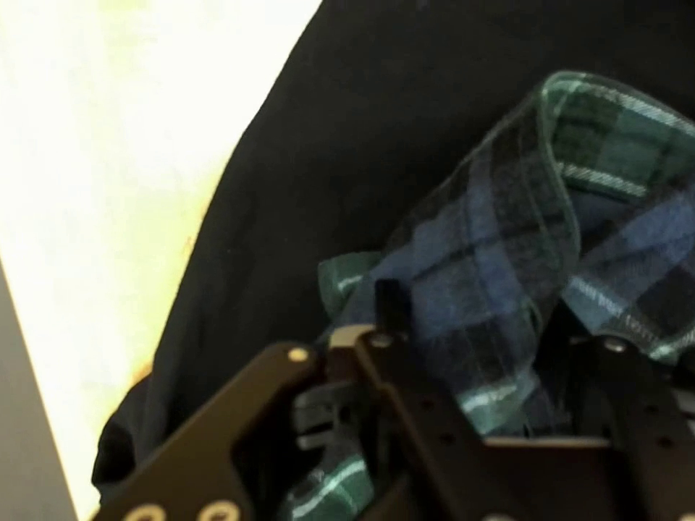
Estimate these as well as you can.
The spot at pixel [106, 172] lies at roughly 26.2cm from the camera.
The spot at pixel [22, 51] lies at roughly 25.4cm from the camera.
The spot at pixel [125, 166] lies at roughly 25.8cm from the camera.
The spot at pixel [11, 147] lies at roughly 27.4cm from the camera.
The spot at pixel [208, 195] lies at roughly 24.9cm from the camera.
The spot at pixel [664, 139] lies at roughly 16.2cm from the camera.
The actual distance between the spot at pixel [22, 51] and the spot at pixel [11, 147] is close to 4.8cm.
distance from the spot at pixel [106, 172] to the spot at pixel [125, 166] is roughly 1.2cm
